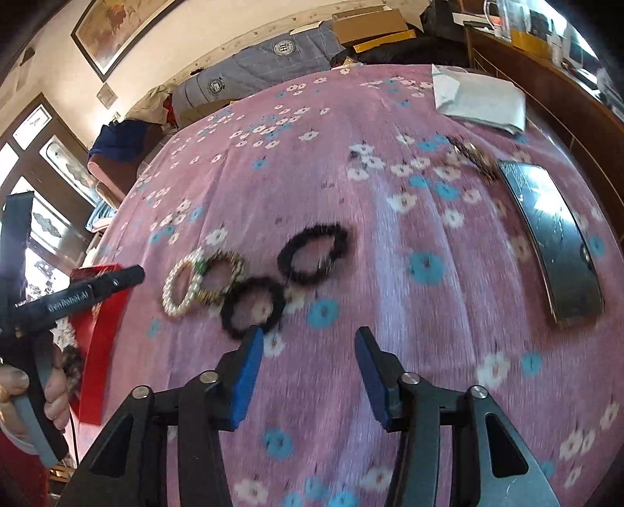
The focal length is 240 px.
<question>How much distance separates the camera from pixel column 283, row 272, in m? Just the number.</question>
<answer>0.193</answer>
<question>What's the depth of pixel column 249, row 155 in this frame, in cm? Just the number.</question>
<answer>31.3</answer>
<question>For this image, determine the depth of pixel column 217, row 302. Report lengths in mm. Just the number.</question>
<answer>203</answer>
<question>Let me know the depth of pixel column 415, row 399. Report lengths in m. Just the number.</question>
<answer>0.063</answer>
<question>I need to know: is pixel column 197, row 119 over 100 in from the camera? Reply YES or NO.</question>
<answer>NO</answer>
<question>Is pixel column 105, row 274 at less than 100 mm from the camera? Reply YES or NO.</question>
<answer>NO</answer>
